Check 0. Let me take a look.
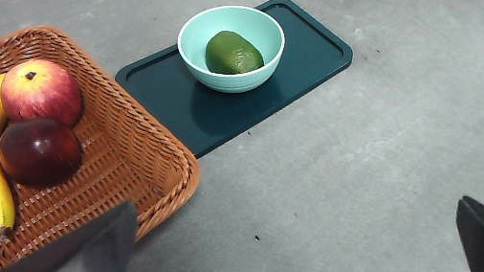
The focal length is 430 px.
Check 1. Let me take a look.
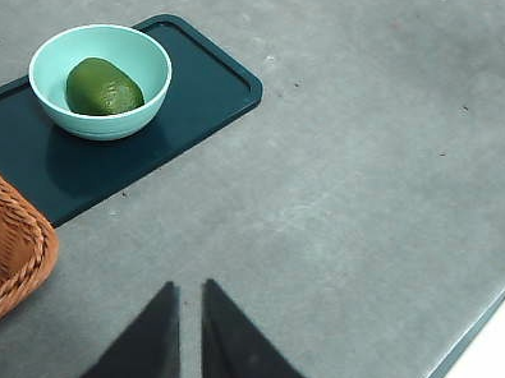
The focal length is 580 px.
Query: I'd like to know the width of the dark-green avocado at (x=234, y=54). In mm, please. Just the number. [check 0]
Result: 63
